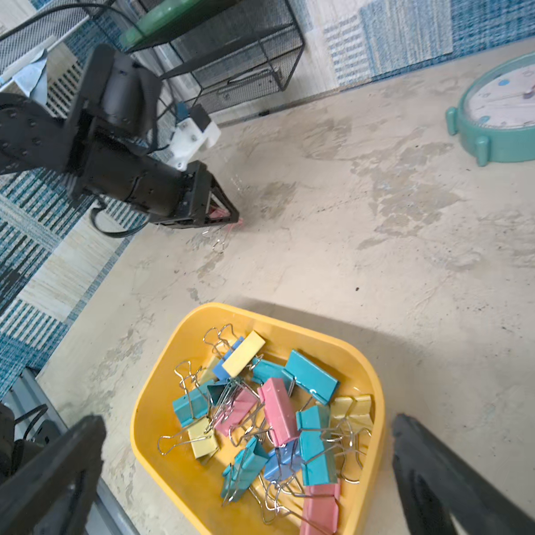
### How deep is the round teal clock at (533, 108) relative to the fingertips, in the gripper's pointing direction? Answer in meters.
0.284 m

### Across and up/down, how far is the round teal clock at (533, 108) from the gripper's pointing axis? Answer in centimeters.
right: 29.3 cm, up: 8.5 cm

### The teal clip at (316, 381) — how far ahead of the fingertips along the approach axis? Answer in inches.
5.8 in

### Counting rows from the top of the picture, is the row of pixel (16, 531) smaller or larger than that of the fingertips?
larger

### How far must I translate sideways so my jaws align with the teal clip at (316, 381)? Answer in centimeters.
right: 6.4 cm

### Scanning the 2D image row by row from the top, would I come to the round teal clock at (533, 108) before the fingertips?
yes

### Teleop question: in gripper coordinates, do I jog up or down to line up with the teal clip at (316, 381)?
down

